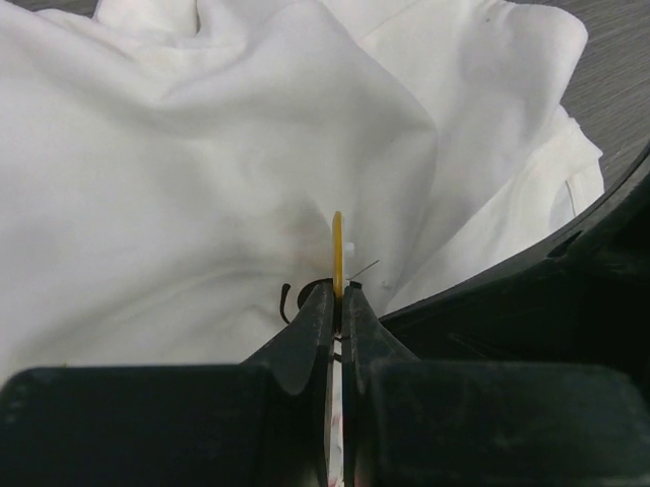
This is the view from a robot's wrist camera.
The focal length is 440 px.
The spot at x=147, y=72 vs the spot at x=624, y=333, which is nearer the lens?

spot at x=624, y=333

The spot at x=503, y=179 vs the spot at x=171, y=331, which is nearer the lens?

spot at x=171, y=331

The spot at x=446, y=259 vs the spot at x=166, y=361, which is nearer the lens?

spot at x=166, y=361

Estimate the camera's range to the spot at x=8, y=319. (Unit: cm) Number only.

13.7

